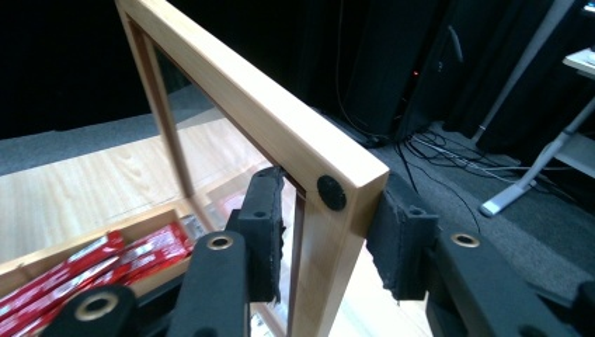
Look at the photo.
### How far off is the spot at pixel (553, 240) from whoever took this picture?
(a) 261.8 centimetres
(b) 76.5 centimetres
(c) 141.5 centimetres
c

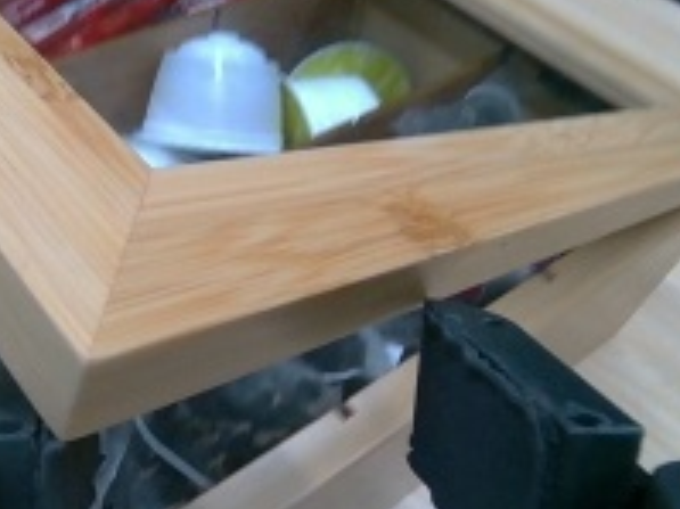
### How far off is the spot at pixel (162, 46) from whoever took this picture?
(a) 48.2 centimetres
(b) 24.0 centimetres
b

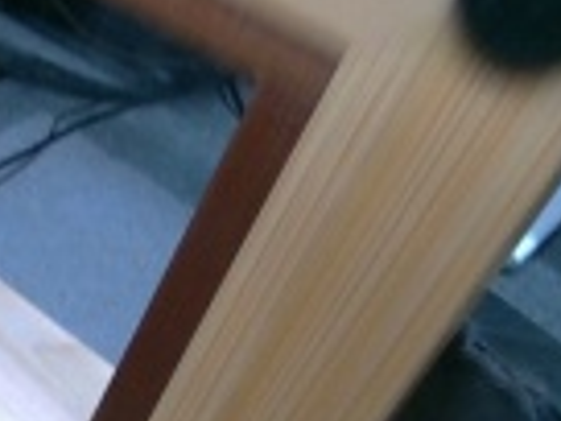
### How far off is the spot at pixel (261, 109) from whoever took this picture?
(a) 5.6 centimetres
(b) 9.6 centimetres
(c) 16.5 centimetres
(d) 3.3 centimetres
b

